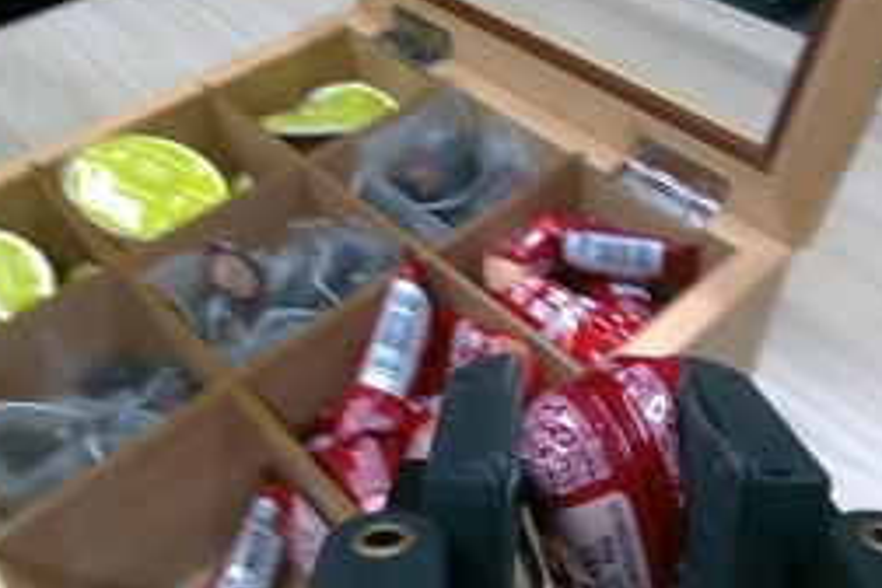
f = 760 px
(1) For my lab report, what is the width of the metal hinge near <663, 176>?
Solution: 2.0 centimetres
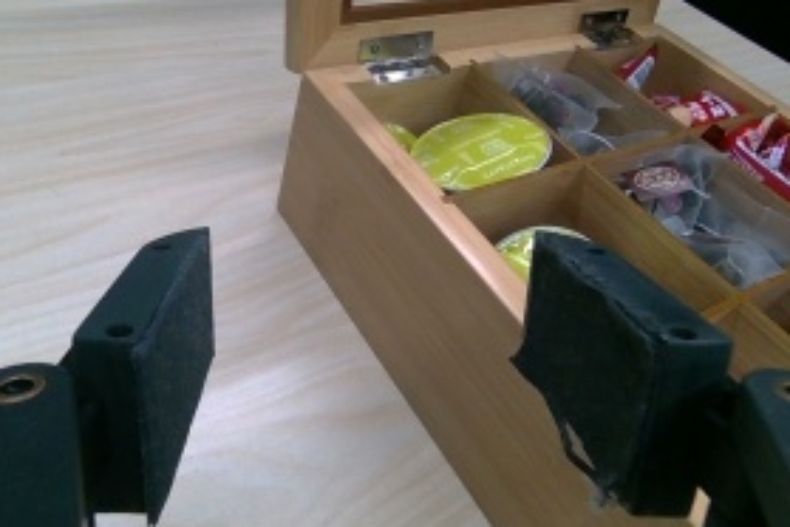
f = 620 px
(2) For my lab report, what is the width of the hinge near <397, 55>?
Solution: 1.9 centimetres
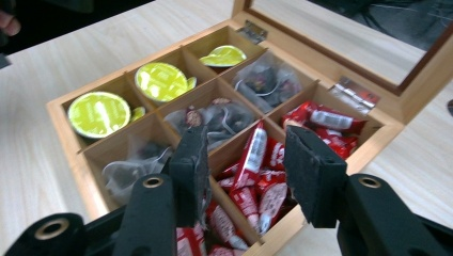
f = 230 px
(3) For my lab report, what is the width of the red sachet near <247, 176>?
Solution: 1.5 centimetres
